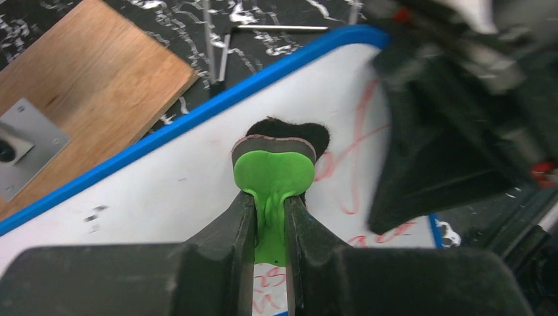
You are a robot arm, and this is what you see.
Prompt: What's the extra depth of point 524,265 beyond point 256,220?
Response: 18.0 centimeters.

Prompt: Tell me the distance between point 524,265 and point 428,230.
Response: 20.2 centimeters.

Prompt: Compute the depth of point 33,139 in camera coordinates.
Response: 35.2 centimeters.

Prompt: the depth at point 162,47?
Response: 38.5 centimeters.

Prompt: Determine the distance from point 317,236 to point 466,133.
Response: 7.6 centimeters.

